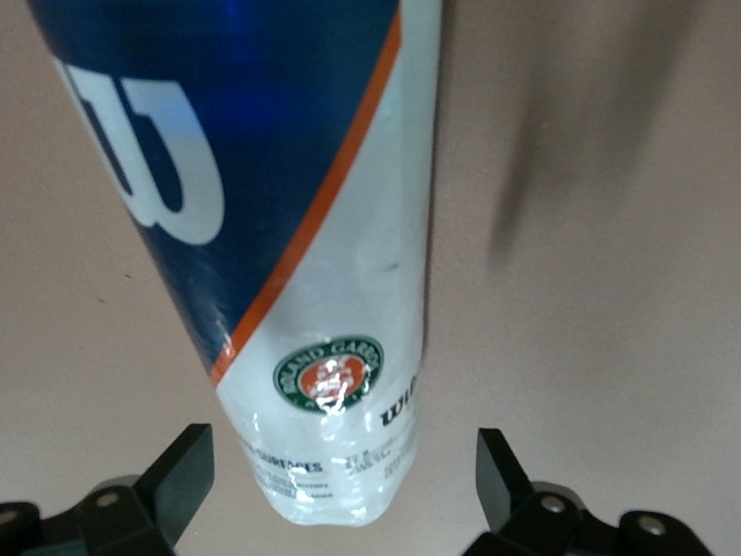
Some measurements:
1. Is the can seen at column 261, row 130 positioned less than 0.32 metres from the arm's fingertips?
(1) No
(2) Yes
2
